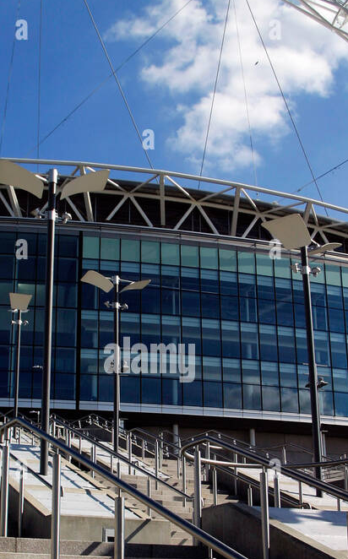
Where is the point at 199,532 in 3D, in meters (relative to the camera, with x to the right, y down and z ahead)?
(0.17, 1.64, 4.91)

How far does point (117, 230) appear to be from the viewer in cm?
4723

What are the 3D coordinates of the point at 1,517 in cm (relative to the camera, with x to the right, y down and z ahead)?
(-203, 277, 876)

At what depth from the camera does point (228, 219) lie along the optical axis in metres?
54.8

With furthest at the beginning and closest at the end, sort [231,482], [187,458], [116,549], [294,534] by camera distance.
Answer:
[231,482]
[187,458]
[294,534]
[116,549]

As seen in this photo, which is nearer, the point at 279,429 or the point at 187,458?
the point at 187,458

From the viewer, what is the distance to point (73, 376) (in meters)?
42.6

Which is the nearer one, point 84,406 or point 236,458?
point 236,458

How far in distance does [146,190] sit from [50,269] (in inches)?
1368

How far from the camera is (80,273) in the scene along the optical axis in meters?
46.1

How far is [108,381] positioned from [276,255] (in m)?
13.2

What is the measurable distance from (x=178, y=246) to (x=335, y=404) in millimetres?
13311

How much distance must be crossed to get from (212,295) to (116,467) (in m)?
30.7

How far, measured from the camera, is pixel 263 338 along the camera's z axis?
1836 inches

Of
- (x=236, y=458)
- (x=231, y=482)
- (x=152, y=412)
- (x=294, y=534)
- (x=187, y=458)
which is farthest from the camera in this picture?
(x=152, y=412)

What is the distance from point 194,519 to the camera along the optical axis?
8593 mm

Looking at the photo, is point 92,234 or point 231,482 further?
point 92,234

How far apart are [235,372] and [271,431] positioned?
162 inches

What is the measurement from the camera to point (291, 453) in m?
43.7

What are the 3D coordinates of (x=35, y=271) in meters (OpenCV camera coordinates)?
(-8.25, -0.45, 46.79)

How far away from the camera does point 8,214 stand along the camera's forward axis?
5185 centimetres

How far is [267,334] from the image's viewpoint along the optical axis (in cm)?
4683

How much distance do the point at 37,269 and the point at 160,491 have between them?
3322 cm
